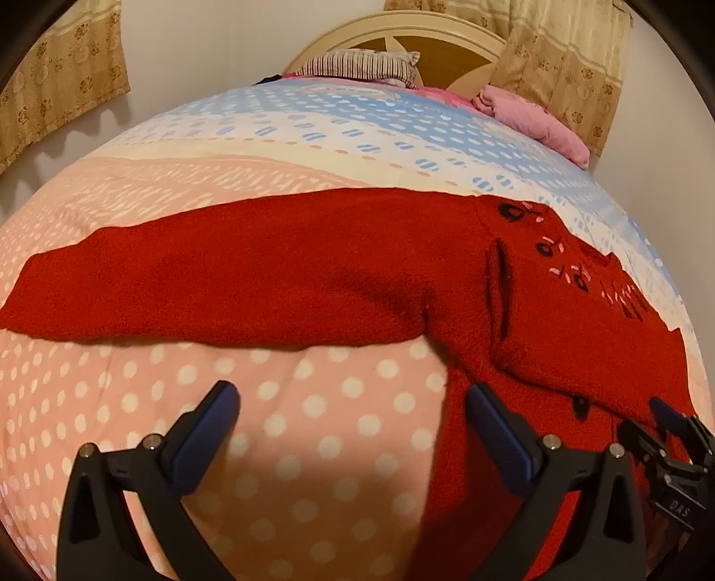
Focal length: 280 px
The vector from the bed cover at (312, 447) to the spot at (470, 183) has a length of 315 millimeters.
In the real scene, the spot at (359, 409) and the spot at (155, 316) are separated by 115 millimeters, point to point.
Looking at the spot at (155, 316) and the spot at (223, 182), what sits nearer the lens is the spot at (155, 316).
